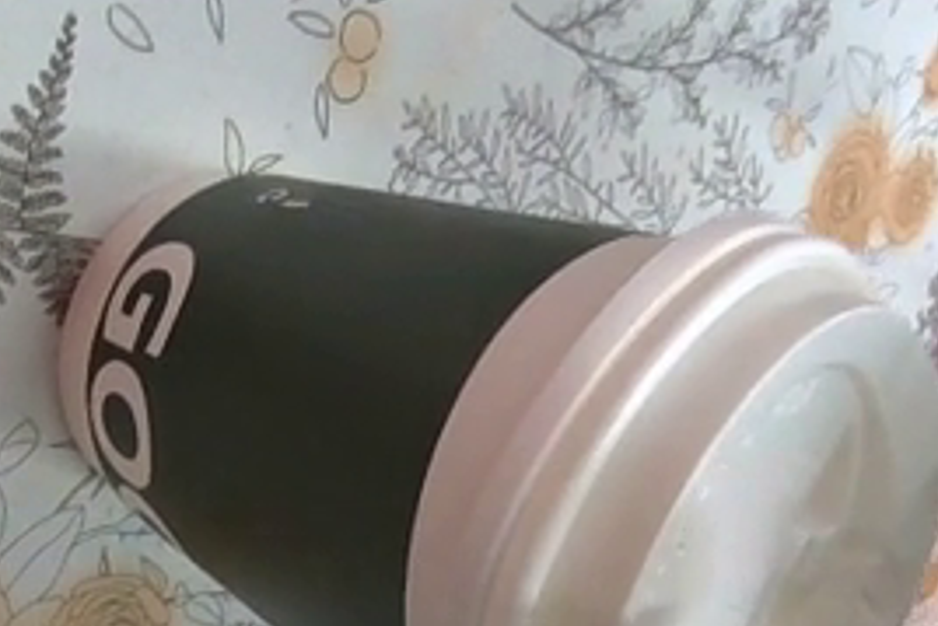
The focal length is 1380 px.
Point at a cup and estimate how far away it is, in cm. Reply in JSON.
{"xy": [572, 487], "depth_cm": 14.3}
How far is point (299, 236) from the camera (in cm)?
19.4
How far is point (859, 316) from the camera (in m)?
0.158
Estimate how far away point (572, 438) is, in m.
0.144
